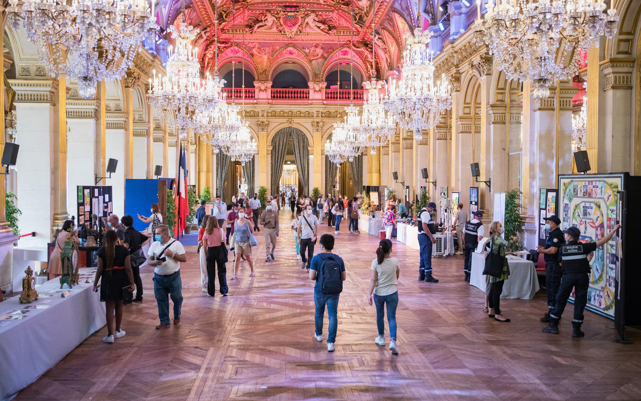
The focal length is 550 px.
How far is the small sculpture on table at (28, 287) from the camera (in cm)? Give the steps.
Endpoints: (28, 265), (28, 303)
Real size ≈ 37.1 cm
Apparent size = 303 − 265 = 38 px
Distance = focal length × real size ÷ apparent size = 550 × 37.1 ÷ 38 = 537.0 cm
